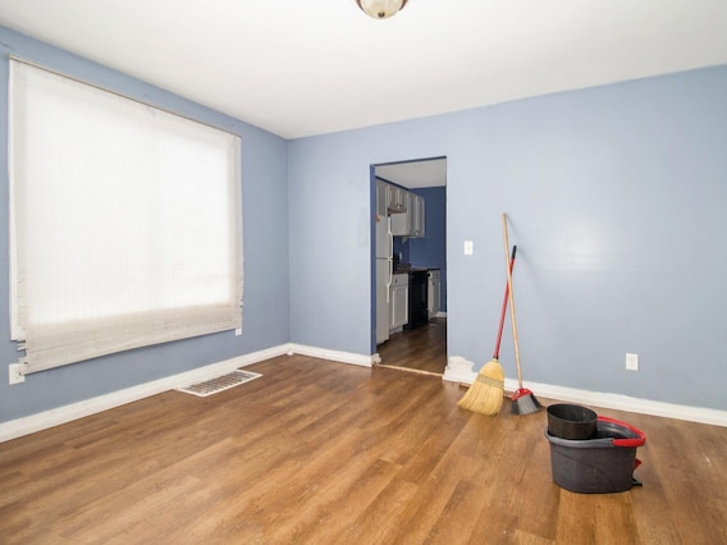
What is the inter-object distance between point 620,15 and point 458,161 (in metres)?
1.50

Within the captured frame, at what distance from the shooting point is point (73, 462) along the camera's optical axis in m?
2.03

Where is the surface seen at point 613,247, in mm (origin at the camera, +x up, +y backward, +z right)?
(192, -2761, 1912)

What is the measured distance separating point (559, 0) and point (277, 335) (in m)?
3.74

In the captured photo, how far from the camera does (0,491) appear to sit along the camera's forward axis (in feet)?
5.82

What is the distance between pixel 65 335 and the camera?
2.47 m

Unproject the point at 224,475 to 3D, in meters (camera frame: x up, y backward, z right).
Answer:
(-1.06, -1.91, -0.72)

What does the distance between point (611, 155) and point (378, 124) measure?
2.10 m

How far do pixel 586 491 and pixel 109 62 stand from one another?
3.91 m

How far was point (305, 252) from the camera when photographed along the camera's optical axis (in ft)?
14.0

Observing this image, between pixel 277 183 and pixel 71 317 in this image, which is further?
pixel 277 183

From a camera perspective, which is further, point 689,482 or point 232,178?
point 232,178

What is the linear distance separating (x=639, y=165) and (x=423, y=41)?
184 cm

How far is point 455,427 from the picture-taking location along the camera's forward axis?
7.96 feet

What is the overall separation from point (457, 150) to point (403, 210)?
8.37 feet

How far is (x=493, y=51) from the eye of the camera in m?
2.36

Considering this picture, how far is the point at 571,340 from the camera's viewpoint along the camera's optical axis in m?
2.90

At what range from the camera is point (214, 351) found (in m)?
3.51

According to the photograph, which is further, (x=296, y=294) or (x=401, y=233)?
(x=401, y=233)

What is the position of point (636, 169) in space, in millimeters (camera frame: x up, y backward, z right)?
(767, -2685, 2033)

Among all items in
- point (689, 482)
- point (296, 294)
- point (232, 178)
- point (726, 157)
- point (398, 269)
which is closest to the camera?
point (689, 482)

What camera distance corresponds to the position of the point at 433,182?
6.42 meters

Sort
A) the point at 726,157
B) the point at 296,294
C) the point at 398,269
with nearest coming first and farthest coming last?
the point at 726,157
the point at 296,294
the point at 398,269
